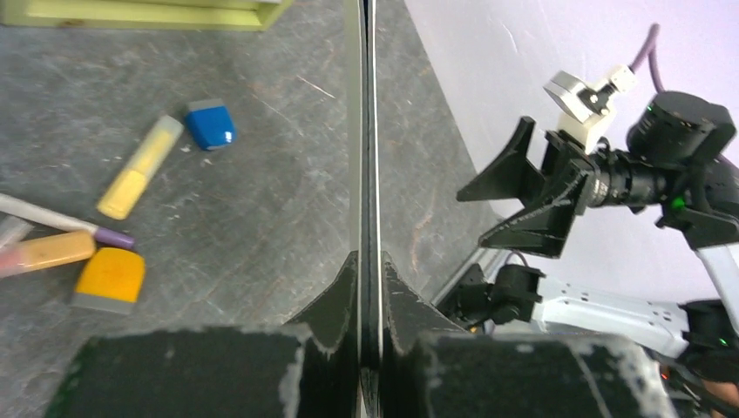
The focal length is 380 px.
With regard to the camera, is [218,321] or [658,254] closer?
[218,321]

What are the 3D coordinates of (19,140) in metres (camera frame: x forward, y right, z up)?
(0.307, -0.294, 0.057)

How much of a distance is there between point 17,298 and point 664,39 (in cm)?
91.0

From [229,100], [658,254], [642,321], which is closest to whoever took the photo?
[229,100]

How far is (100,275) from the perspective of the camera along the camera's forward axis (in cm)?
30.8

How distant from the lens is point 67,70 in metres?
0.342

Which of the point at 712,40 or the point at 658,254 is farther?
the point at 658,254

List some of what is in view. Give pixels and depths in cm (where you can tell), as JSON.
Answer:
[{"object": "pen", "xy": [61, 225], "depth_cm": 30.7}, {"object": "yellow highlighter", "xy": [140, 168], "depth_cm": 35.4}, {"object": "folder", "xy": [364, 131]}, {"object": "orange block", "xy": [108, 277], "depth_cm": 31.1}, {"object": "blue eraser", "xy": [209, 124], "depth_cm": 40.7}]

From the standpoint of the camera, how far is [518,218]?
0.366m

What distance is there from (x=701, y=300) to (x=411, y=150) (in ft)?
1.624

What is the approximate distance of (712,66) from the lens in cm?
60.7

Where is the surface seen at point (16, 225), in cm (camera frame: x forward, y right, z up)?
(27.4, -26.4, -1.2)

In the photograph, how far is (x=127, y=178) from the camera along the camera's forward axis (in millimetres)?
343

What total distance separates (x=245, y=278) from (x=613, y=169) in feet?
1.321

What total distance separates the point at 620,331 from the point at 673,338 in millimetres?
61

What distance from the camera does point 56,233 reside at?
308 mm

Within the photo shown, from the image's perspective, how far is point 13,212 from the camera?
28.9 cm

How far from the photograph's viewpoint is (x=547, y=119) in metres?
0.778
